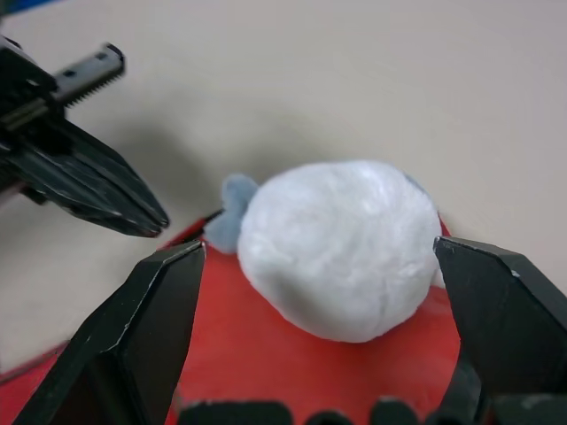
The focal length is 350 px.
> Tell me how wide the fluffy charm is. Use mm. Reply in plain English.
Side to side, the width of the fluffy charm is about 93 mm.
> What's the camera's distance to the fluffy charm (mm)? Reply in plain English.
The estimated depth of the fluffy charm from the camera is 118 mm.
